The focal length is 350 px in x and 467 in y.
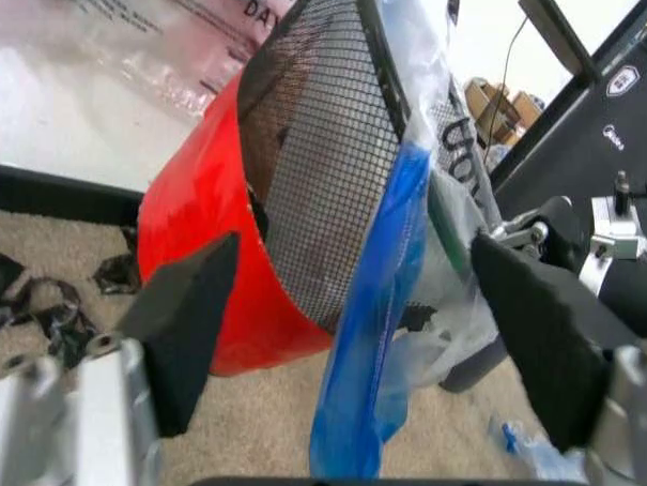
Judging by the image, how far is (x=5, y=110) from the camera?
35.8cm

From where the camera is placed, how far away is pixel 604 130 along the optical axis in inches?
23.36

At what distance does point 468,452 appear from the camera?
71.9 centimetres

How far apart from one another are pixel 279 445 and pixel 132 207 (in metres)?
0.326

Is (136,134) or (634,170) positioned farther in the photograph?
(634,170)

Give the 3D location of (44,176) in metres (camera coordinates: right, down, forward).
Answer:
(-0.333, -0.060, 0.415)

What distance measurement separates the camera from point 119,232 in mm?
496

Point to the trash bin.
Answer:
[317, 172]

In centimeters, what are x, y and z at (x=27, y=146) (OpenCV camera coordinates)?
(-32.9, -8.1, 38.7)

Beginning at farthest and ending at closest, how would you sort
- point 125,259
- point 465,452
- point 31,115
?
point 465,452
point 125,259
point 31,115

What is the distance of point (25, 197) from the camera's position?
0.418 metres

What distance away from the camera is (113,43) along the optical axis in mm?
336

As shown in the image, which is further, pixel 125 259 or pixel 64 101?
pixel 125 259

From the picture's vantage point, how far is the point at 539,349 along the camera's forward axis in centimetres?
9.7

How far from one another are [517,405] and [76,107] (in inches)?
42.69

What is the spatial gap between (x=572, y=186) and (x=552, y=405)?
66.0 centimetres

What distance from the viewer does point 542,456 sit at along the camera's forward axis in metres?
0.740

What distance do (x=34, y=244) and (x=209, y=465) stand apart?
0.955 feet
